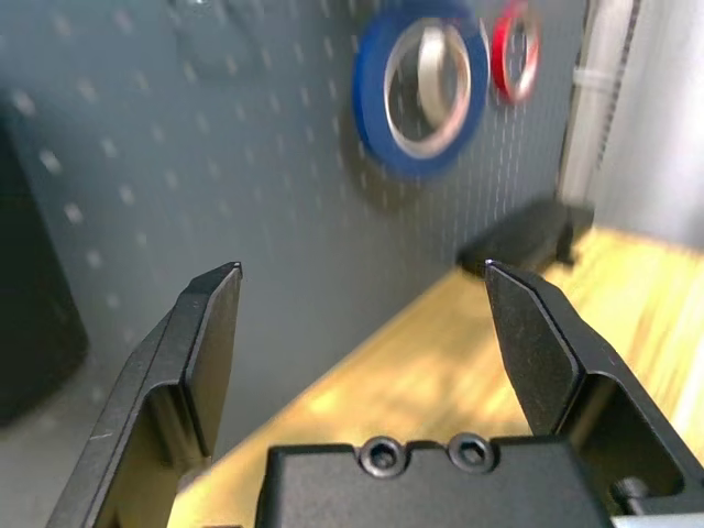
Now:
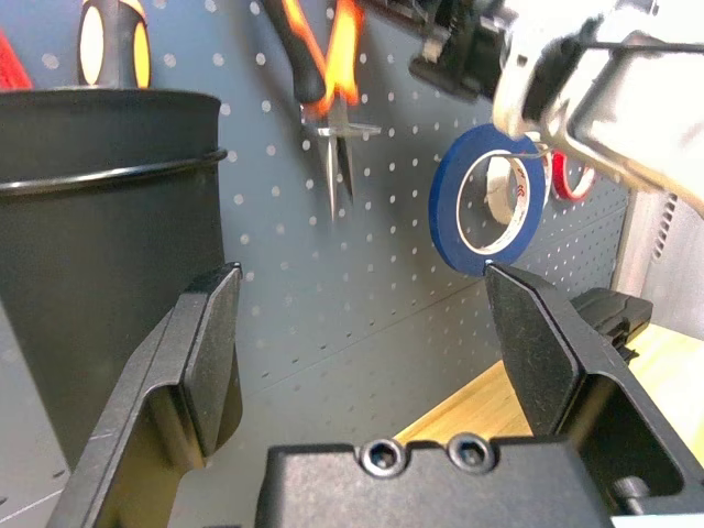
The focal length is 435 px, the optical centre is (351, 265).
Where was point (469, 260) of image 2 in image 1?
[405, 165]
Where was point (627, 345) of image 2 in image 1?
[570, 254]
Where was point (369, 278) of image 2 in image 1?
[286, 191]
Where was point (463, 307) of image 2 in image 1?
[402, 223]
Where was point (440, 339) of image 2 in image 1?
[379, 259]
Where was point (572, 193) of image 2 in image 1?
[513, 92]
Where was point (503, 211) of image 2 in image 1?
[439, 109]
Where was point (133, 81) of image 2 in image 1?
out of view
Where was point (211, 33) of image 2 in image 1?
out of view
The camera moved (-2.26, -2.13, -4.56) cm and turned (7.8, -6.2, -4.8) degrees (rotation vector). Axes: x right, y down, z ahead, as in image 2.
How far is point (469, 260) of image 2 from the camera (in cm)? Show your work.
Match in image 1: (405, 165)
Lens distortion: small
Without the rotation = (405, 165) rotated by (-7.8, 6.2, 4.8) degrees = (458, 231)
Shift in y = 231 - 260 = -29 px
Pixels from centre = 231 - 265 = -34 px
Depth = (focal length * move down - pixels from centre * move ahead) / shift = (435 * (-2.13) - (-34) * (-4.56)) / (-29) = (-926.55 - 155.04) / (-29) = -1081.59 / (-29) = 37.3 cm
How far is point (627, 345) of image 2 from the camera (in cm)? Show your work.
Match in image 1: (570, 254)
Lens distortion: small
Without the rotation = (570, 254) rotated by (-7.8, 6.2, 4.8) degrees = (633, 336)
Shift in y = 336 - 345 = -9 px, too small to triangulate
Depth by eye: about 61.8 cm
